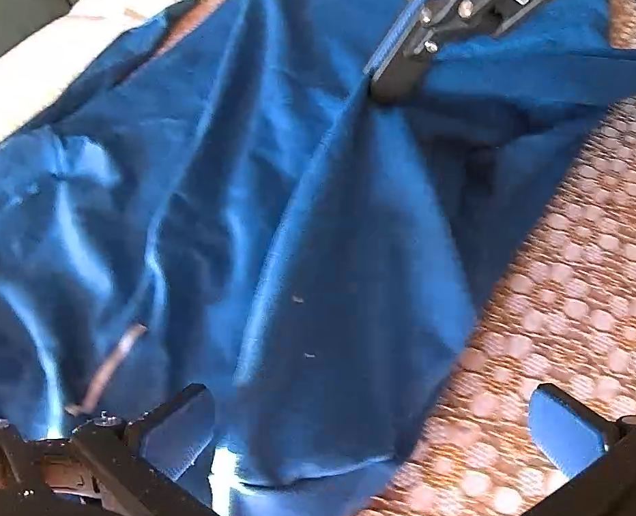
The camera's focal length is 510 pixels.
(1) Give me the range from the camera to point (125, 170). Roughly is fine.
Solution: 38 centimeters
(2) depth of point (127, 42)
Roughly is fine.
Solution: 59 centimeters
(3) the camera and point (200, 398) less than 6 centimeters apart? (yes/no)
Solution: No
